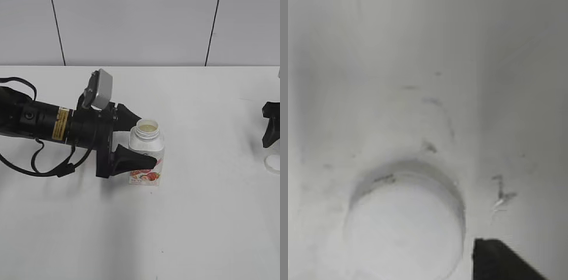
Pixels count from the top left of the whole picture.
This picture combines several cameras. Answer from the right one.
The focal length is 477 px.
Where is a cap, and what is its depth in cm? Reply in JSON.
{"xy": [405, 225], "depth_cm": 15.2}
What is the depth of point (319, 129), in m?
0.150
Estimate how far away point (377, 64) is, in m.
0.140
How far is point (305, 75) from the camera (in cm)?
14.5
